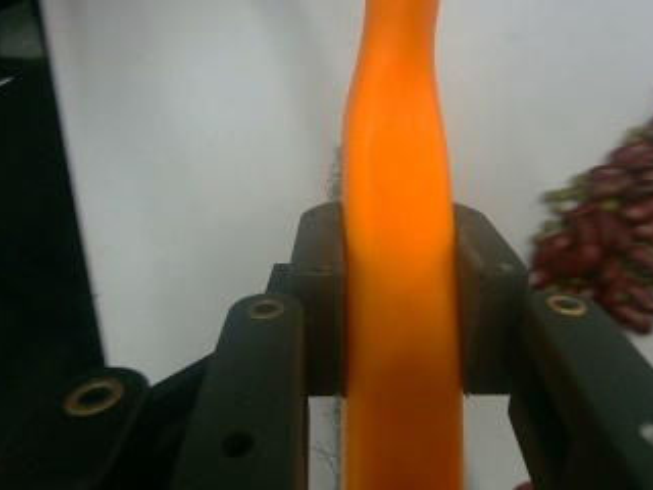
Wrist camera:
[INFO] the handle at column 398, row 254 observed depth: 8.2 cm
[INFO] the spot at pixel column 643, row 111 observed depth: 16.5 cm
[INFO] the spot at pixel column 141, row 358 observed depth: 17.9 cm
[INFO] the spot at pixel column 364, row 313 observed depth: 8.2 cm
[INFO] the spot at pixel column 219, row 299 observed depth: 18.0 cm
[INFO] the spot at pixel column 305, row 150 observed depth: 19.4 cm
